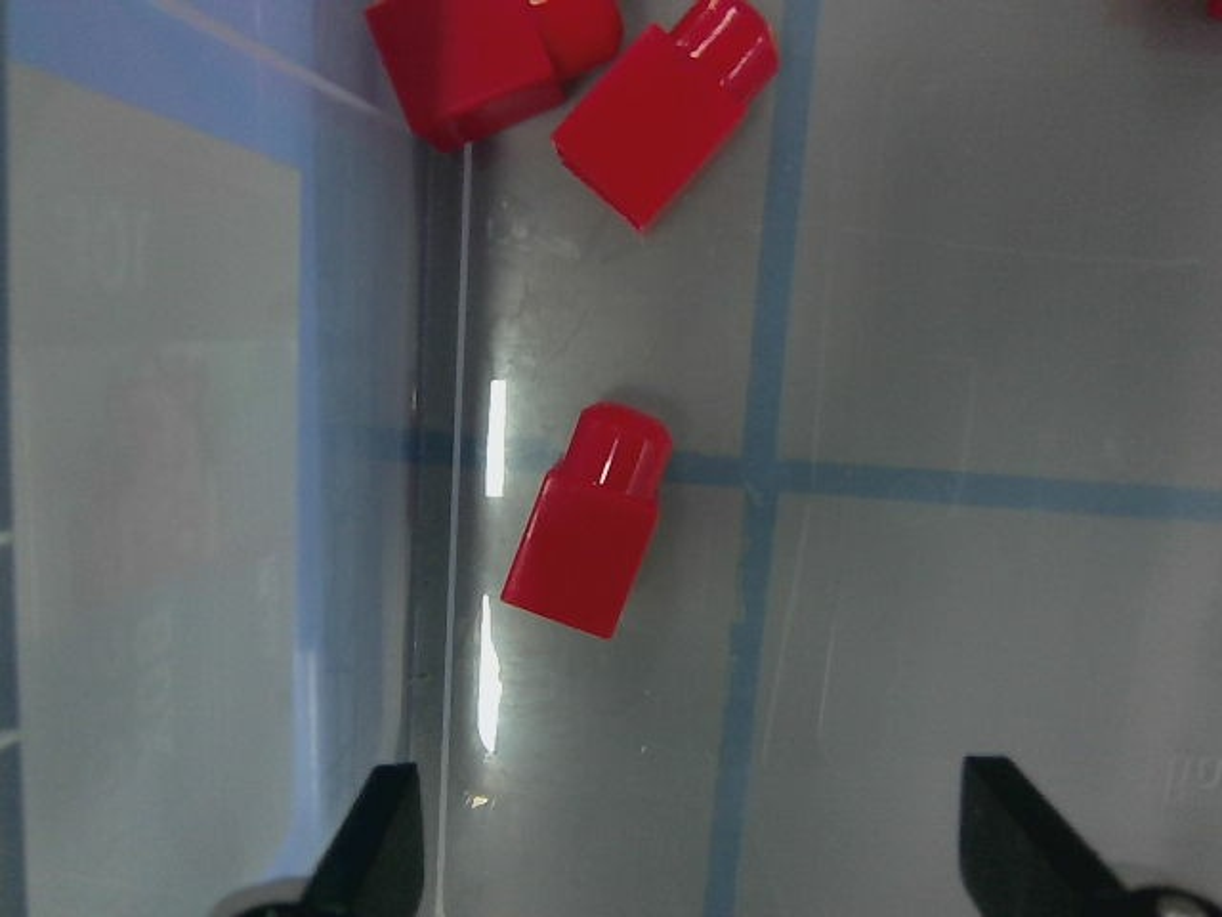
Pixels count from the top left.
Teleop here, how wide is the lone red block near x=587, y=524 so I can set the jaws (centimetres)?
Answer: 3.1 centimetres
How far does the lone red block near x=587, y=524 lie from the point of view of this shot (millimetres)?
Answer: 225 millimetres
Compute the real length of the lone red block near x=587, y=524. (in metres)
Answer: 0.059 metres
